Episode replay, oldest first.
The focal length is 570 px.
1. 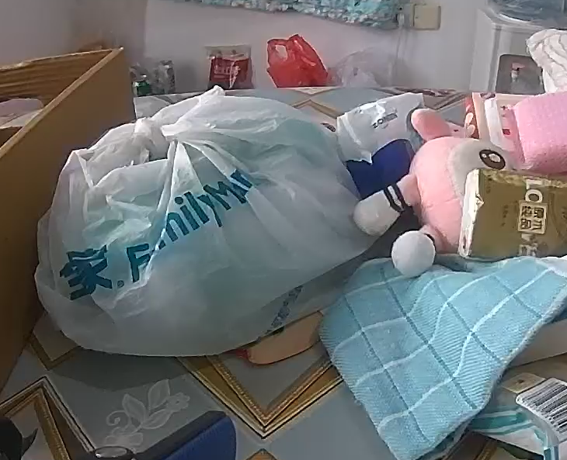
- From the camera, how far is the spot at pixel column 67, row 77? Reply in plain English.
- The depth is 21.7 inches.
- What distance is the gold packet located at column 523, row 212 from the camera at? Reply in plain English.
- 12.7 inches from the camera.
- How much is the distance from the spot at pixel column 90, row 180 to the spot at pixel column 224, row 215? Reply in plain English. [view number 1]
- ~3.5 inches
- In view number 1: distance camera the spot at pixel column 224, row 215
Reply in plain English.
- It's roughly 13.2 inches from the lens.
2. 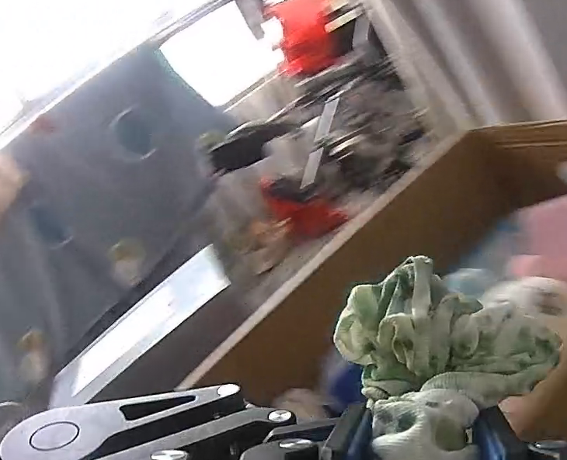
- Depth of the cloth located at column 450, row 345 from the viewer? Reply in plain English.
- 5.3 inches.
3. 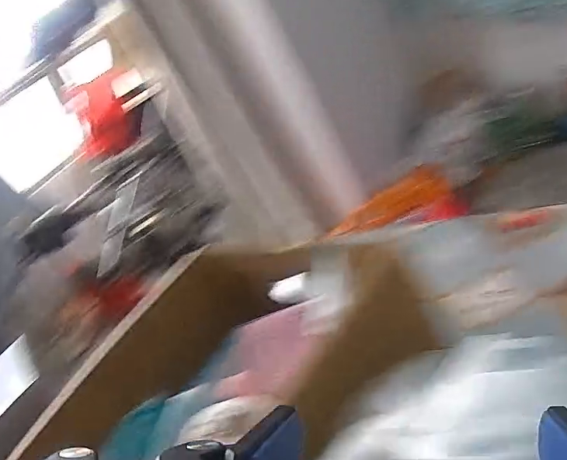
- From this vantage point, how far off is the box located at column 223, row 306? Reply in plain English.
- Its depth is about 26.2 inches.
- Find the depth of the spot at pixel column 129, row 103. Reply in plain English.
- The spot at pixel column 129, row 103 sits about 90.7 inches away.
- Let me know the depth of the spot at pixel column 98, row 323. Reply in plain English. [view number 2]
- The depth is 96.9 inches.
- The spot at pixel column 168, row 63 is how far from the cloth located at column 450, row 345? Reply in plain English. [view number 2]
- About 101.3 inches, straight-line.
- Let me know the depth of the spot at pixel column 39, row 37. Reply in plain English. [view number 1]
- Depth: 69.4 inches.
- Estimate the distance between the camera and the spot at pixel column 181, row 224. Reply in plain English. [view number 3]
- It's about 87.8 inches away.
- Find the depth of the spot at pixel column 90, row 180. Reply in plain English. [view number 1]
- Looks like 13.6 inches.
